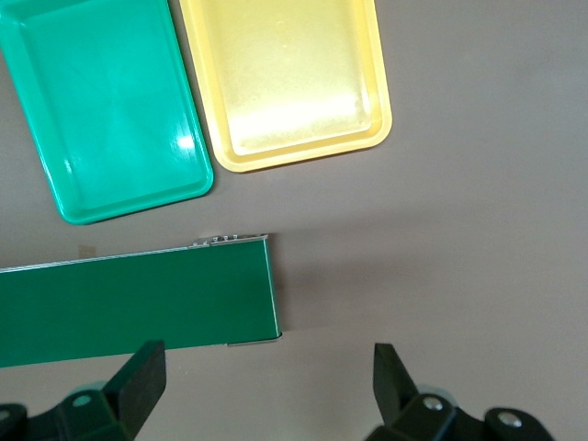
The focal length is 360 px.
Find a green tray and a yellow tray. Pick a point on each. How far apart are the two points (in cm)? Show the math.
Green tray: at (96, 66), depth: about 53.7 cm
Yellow tray: at (290, 73), depth: about 53.1 cm
Gap across the image: about 29.6 cm
Depth gap = 53.7 - 53.1 = 0.6 cm
Straight-line distance = sqrt(gap across the image^2 + depth gap^2) = sqrt(29.6^2 + 0.6^2) = 29.6 cm
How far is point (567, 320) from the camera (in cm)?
58.0
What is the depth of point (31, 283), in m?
0.519
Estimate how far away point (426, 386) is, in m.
0.603
